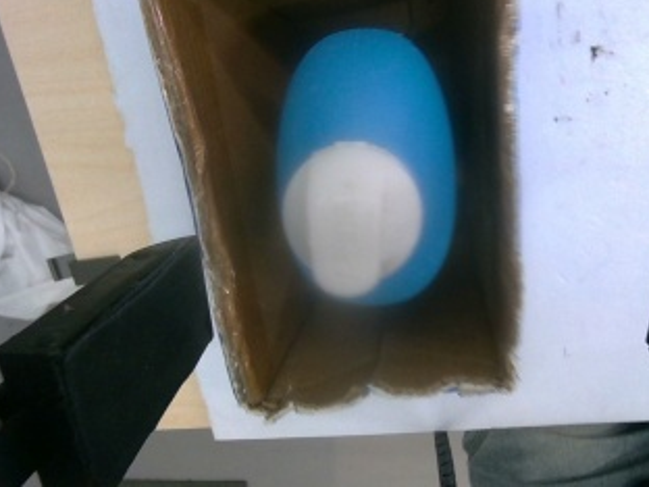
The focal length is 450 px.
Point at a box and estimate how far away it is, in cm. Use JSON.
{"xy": [313, 348], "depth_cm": 18.9}
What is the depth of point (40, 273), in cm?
105.2
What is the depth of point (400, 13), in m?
0.266
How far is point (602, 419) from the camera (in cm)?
32.5
